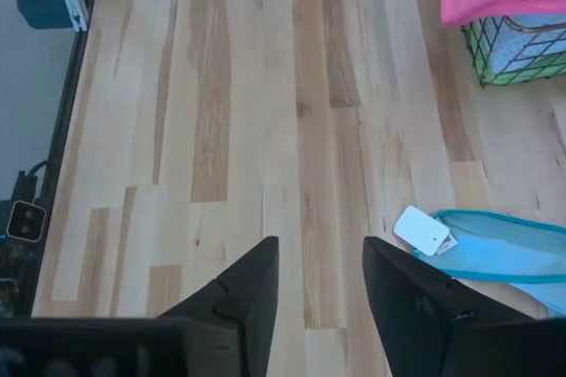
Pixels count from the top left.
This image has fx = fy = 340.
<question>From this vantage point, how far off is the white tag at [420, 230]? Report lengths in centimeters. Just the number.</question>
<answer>35.7</answer>
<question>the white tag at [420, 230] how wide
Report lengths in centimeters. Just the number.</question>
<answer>3.4</answer>
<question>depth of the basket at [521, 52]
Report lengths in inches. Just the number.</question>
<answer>13.5</answer>
